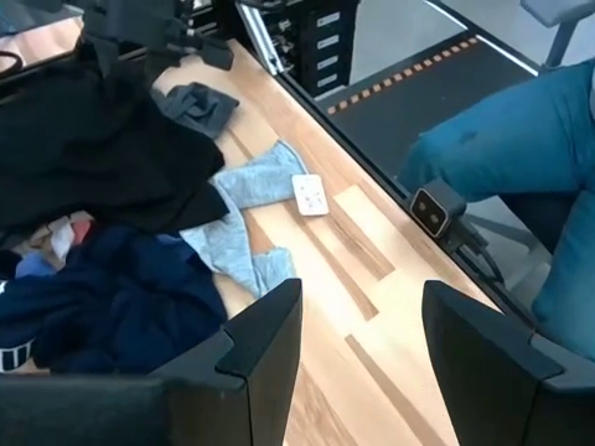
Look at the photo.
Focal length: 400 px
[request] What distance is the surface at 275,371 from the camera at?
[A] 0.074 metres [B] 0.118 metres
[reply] [A] 0.074 metres
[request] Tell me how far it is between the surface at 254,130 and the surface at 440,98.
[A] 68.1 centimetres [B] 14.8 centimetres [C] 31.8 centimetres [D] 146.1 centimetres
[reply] [D] 146.1 centimetres
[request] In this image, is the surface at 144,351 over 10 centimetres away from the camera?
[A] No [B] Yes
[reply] [B] Yes
